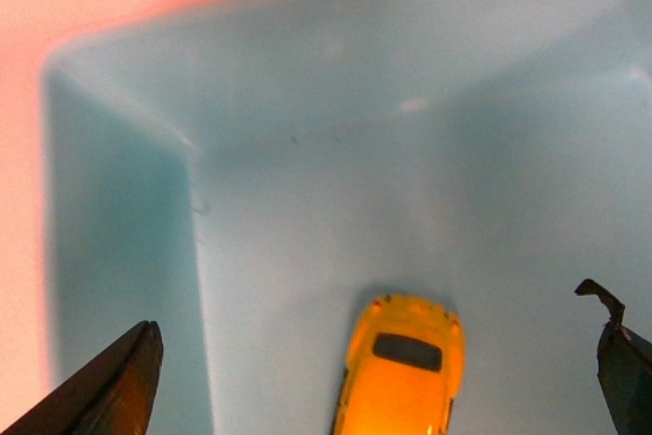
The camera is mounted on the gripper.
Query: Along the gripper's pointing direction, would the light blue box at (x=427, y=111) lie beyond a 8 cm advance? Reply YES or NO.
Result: YES
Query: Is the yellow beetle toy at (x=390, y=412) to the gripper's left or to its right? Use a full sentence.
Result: The lateral correction needed for the yellow beetle toy at (x=390, y=412) is to the right.
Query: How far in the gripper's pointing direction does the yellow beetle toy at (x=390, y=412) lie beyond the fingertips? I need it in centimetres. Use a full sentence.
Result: In the gripper's forward direction, the gap from the tips to the yellow beetle toy at (x=390, y=412) measures 5.5 cm.
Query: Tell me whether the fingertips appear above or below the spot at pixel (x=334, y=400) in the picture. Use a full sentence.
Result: In the picture, the fingertips are above the spot at pixel (x=334, y=400).
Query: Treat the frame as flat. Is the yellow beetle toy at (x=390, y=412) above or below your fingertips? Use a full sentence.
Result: The yellow beetle toy at (x=390, y=412) appears below the fingertips in the frame.
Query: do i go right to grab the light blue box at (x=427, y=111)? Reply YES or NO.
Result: YES
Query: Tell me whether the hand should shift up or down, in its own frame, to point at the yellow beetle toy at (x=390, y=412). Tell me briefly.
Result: The gripper should go down.
